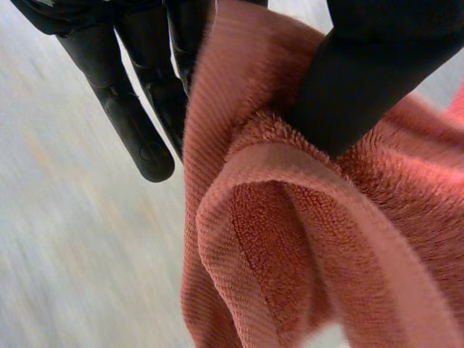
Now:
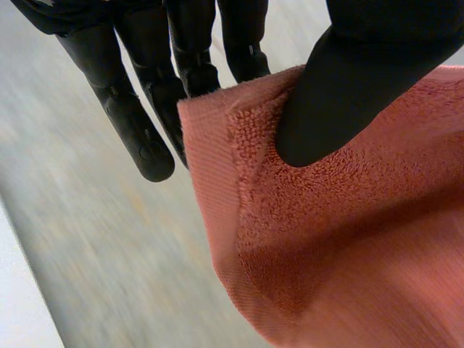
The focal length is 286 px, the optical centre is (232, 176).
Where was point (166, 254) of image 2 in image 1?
[72, 209]
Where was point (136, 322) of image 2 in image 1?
[37, 281]
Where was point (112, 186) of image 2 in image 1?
[6, 133]
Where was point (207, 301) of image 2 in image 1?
[118, 257]
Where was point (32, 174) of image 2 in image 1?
out of view
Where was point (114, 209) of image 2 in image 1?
[9, 159]
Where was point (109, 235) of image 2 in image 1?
[4, 189]
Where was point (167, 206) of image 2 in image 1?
[74, 157]
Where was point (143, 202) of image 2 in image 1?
[47, 153]
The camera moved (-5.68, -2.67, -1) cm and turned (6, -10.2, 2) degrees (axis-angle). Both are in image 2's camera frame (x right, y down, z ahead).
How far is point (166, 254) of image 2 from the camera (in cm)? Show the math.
Match in image 1: (72, 209)
Lens distortion: small
Without the rotation = (72, 209) rotated by (-6, 10.2, -2) degrees = (133, 241)
Shift in x = 133 − 166 = -33 px
Pixels from centre = 133 − 232 = -99 px
Depth = (focal length × move right − pixels from centre × move ahead) / shift = (286 × (-5.68) − (-99) × (-1)) / (-33) = (-1624.48 − 99) / (-33) = -1723.48 / (-33) = 52.2 cm
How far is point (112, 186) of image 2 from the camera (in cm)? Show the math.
Match in image 1: (6, 133)
Lens distortion: small
Without the rotation = (6, 133) rotated by (-6, 10.2, -2) degrees = (80, 173)
Shift in x = 80 − 112 = -32 px
Pixels from centre = 80 − 232 = -152 px
Depth = (focal length × move right − pixels from centre × move ahead) / shift = (286 × (-5.68) − (-152) × (-1)) / (-32) = (-1624.48 − 152) / (-32) = -1776.48 / (-32) = 55.5 cm
